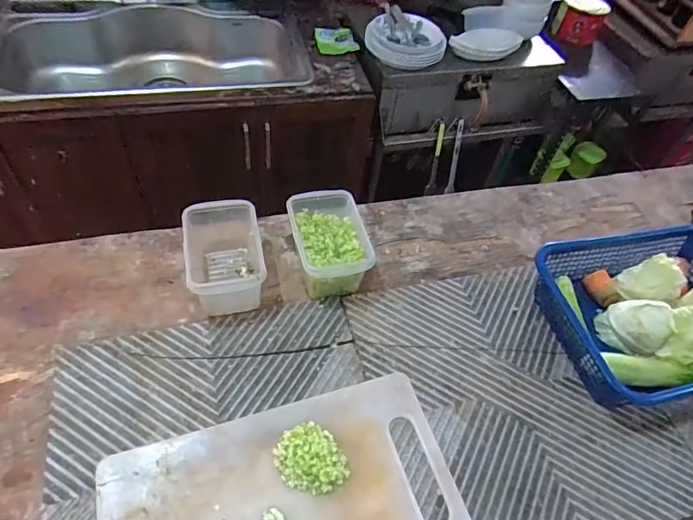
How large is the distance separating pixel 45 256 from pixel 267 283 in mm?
341

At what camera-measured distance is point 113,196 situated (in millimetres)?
1307

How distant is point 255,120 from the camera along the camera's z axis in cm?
124.1

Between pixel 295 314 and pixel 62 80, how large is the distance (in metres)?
1.238

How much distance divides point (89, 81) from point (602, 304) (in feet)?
5.057

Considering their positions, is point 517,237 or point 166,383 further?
point 517,237

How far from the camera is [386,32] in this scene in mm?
1303

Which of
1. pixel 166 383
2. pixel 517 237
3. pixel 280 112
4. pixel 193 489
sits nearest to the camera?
pixel 193 489

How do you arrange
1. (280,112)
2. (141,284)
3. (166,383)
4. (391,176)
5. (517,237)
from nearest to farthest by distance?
(166,383) < (141,284) < (517,237) < (280,112) < (391,176)

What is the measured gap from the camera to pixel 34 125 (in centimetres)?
112.3

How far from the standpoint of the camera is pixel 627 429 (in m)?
0.645

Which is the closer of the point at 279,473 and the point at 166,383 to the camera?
the point at 279,473

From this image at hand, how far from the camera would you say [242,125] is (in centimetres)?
124.1

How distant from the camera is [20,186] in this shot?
1.216 m

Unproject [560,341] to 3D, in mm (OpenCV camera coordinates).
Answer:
(323, 123, 714)

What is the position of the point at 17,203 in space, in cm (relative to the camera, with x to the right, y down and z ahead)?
(-86.3, -14.9, 124.3)

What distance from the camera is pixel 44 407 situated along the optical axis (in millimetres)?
602

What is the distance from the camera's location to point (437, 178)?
146.9 cm

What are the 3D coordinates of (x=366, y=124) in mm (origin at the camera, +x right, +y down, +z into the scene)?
(54, -374, 1303)

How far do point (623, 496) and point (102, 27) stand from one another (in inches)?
65.60

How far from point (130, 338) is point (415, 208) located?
520mm

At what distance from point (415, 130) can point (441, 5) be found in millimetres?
469

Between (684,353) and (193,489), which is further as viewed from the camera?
(684,353)
